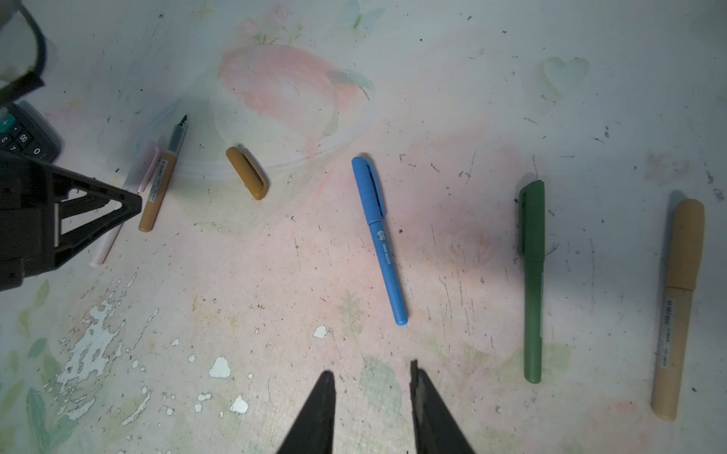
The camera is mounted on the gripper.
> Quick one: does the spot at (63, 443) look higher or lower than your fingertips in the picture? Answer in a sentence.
In the picture, the spot at (63, 443) appears lower than the fingertips.
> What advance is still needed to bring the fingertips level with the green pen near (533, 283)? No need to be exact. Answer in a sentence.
To be level with the green pen near (533, 283), the gripper must still advance 91 mm.
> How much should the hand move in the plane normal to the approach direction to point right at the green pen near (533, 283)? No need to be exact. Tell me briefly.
Move 122 mm right and 25 mm down.
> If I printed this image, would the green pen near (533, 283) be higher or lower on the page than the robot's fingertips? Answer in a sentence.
The green pen near (533, 283) is higher in the image.
